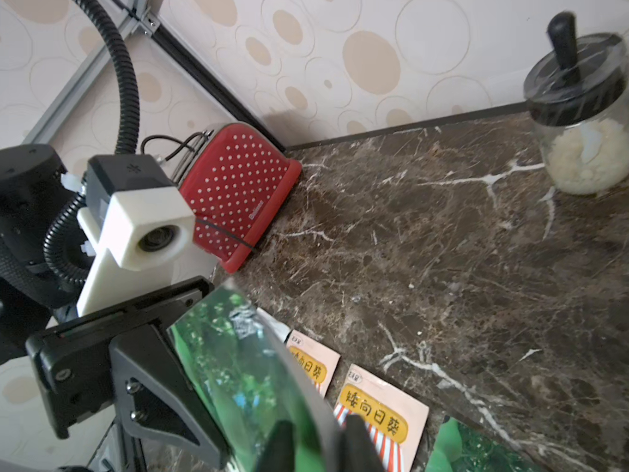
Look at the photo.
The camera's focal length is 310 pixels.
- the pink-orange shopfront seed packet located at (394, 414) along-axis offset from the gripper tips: 14.9 cm
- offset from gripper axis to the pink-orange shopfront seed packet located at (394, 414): 7.5 cm to the right / 18.0 cm down
